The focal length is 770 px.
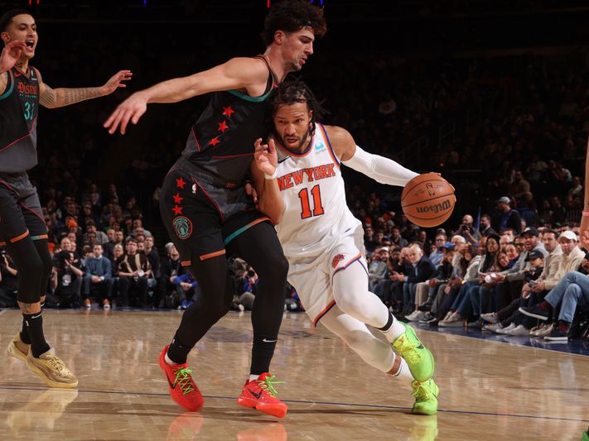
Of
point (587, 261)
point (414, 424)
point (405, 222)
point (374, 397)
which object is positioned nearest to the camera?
point (414, 424)

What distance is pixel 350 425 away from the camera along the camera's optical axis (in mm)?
3337

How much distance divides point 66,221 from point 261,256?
43.1 ft

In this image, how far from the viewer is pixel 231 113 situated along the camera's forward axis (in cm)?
356

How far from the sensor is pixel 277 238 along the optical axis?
3671 mm

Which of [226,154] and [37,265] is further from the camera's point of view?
[37,265]

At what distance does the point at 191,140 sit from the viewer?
3.70 meters

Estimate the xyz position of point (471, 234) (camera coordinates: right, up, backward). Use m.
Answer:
(2.85, -0.23, -12.28)

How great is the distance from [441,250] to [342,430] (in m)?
9.38

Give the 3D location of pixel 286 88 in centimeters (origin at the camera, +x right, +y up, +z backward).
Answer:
(-4, 63, -365)

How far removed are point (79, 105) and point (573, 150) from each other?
1323 centimetres

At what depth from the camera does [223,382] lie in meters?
4.62

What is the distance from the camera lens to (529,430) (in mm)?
3295

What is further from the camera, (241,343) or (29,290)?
(241,343)

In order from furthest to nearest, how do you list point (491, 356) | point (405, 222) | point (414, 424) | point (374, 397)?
1. point (405, 222)
2. point (491, 356)
3. point (374, 397)
4. point (414, 424)

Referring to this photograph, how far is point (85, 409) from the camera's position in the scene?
358 cm

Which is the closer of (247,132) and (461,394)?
(247,132)

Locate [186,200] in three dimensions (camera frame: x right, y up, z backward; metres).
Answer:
(-0.50, 0.09, -3.60)

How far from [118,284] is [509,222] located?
6944 mm

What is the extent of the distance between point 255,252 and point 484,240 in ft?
23.7

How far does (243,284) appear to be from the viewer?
528 inches

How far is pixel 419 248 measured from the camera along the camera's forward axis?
39.7 feet

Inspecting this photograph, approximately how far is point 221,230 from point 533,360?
3.64 meters
